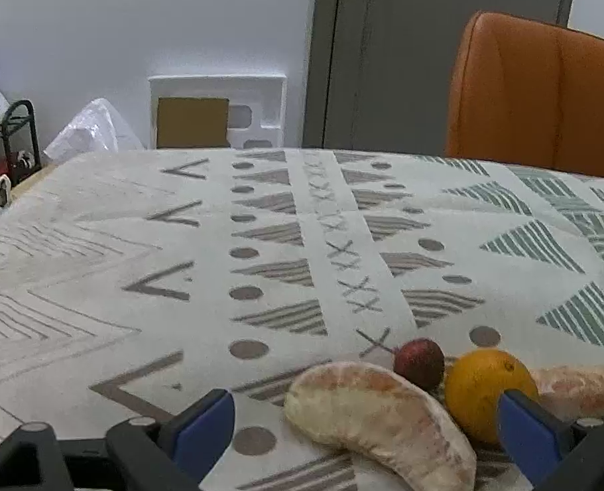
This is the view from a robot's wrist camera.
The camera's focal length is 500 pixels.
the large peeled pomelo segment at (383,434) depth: 187 millimeters
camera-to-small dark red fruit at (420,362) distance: 213 millimeters
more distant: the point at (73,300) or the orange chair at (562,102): the orange chair at (562,102)
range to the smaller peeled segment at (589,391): 196 millimeters
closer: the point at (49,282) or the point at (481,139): the point at (49,282)
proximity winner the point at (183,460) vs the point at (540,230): the point at (183,460)
